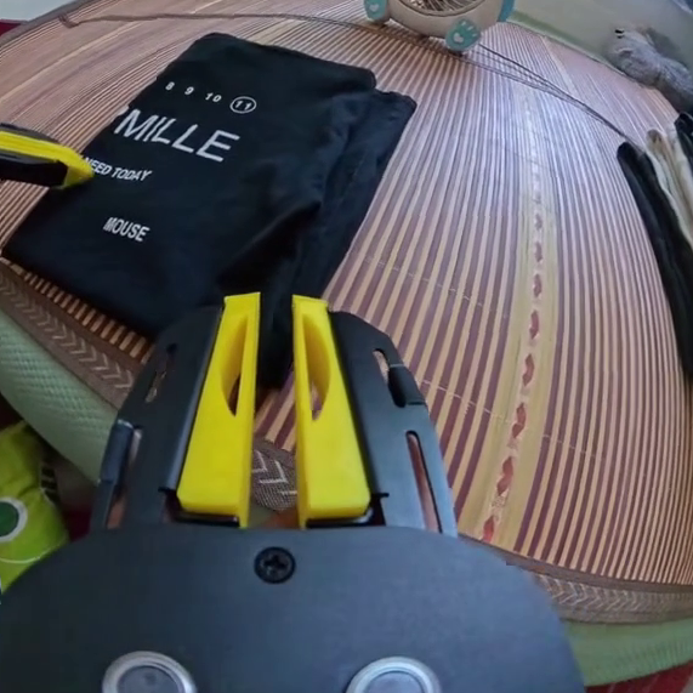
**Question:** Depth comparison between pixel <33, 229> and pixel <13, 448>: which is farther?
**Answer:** Pixel <13, 448>

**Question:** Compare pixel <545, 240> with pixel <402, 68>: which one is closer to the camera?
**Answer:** Pixel <545, 240>

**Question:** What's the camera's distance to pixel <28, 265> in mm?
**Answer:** 313 mm

